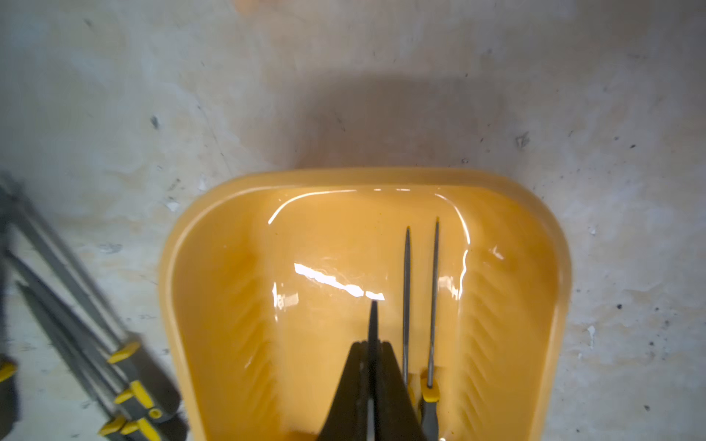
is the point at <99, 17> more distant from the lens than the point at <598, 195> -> Nope.
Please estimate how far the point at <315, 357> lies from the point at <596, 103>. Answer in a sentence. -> From the point at <315, 357> to the point at <596, 103> it is 9.3 inches.
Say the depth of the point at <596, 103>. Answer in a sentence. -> Measured from the camera, the point at <596, 103> is 5.7 inches away.
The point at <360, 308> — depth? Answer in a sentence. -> In camera coordinates, the point at <360, 308> has a depth of 6.8 inches.
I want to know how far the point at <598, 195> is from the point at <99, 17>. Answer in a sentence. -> distance from the point at <598, 195> to the point at <99, 17> is roughly 11.9 inches
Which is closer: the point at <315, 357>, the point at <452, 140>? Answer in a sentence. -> Comparing the point at <315, 357> with the point at <452, 140>, the nearer to the camera is the point at <452, 140>.
